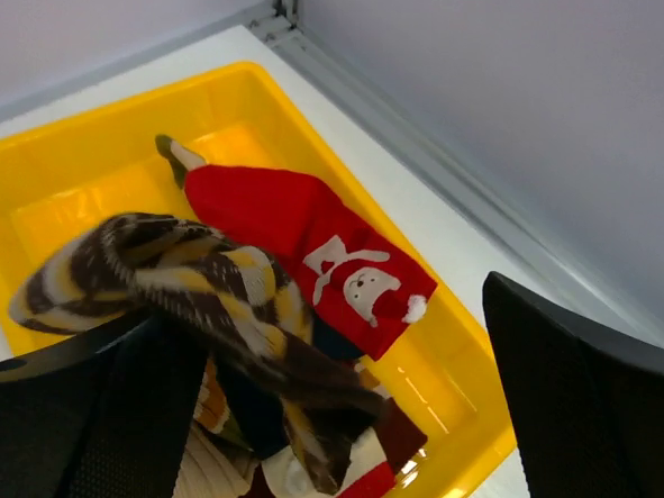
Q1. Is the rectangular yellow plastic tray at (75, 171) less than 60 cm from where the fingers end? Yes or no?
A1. Yes

